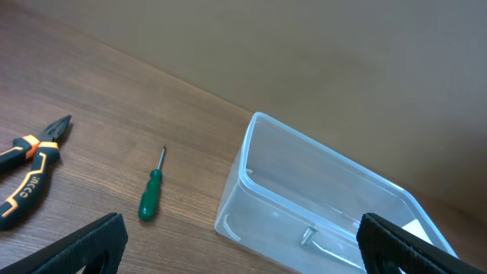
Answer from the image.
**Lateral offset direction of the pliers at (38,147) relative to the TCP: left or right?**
Left

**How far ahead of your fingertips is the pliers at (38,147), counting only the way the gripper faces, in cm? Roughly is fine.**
15 cm

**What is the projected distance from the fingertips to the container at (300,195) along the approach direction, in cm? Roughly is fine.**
28 cm

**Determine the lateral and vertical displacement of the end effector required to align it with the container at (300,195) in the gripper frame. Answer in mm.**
Right: 98 mm; down: 212 mm

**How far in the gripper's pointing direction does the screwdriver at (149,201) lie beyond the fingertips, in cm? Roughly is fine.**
14 cm

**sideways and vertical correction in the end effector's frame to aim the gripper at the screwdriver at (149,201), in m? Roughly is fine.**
Left: 0.10 m; down: 0.11 m

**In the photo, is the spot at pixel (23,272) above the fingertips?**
No

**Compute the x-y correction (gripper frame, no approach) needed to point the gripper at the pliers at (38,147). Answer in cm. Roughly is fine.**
Left: 22 cm; down: 5 cm

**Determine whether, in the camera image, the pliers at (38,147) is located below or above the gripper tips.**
Above

